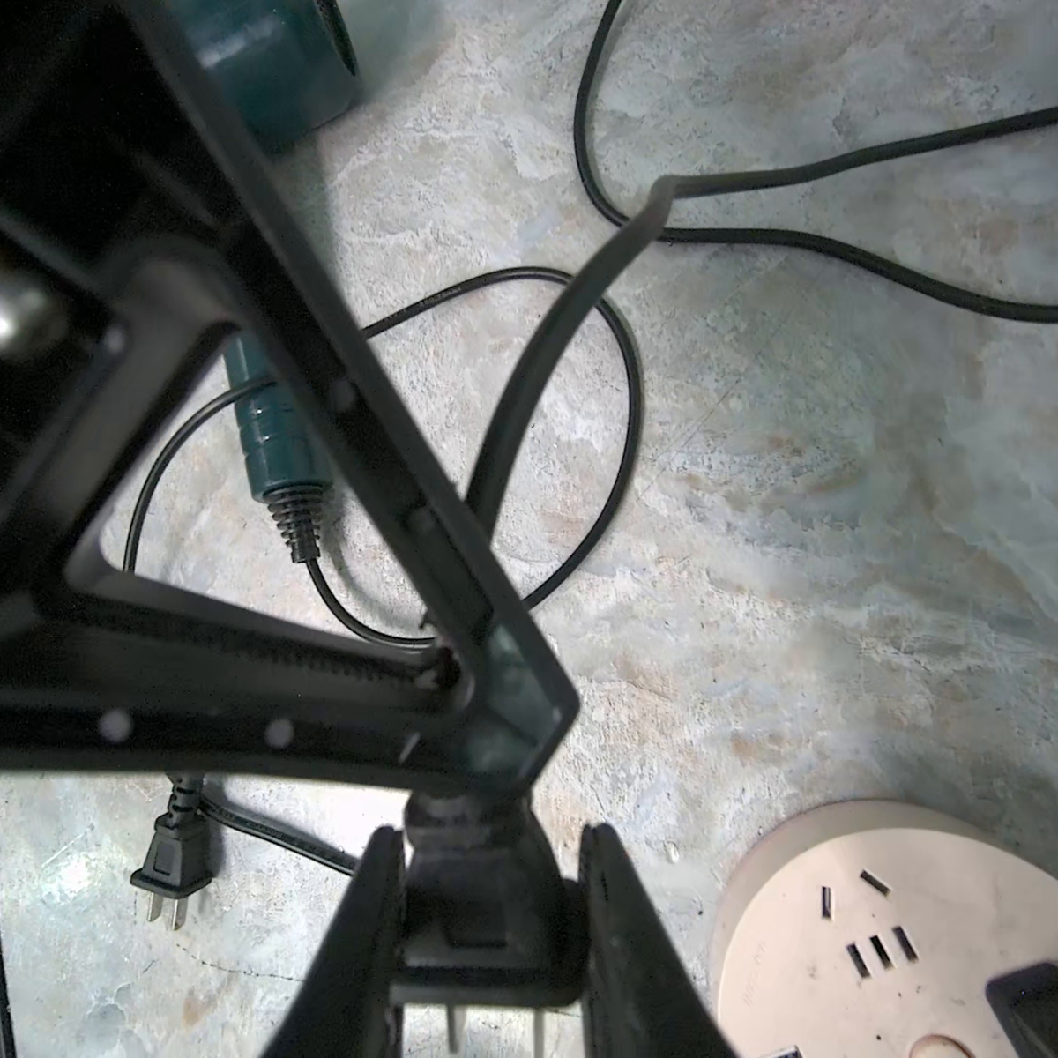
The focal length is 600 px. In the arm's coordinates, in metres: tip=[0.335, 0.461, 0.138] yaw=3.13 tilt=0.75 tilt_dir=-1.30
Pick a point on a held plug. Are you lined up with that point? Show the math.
Held plug: at (480, 935)
Where the gripper would land, going straight down: (484, 862)
Offset right in the picture ≈ 0.003 m
Offset up in the picture ≈ -0.004 m
Picture right, in the arm's axes = (cos(yaw), sin(yaw)) = (cos(3.13), sin(3.13)) = (-1.000, 0.012)
Picture up, in the arm's axes = (-sin(yaw), cos(yaw)) = (-0.012, -1.000)
Move = offset right × picture right + offset up × picture up = 0.003 × (-1.000, 0.012) + (-0.004) × (-0.012, -1.000) = (-0.003, 0.004) m
Target = tip + move = (0.335, 0.461) + (-0.003, 0.004) = (0.332, 0.465) m
Distance to move = √((-0.003)² + 0.004²) = 0.005 m
Lined up (within 0.02 m)? 0.005 < 0.02, so yes
